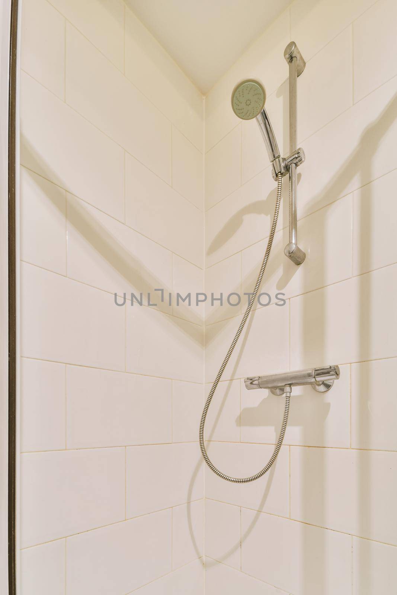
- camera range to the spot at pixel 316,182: 1.35 m
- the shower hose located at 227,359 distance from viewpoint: 1.38 m
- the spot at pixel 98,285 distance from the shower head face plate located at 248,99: 0.64 m
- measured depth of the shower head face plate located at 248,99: 1.17 m
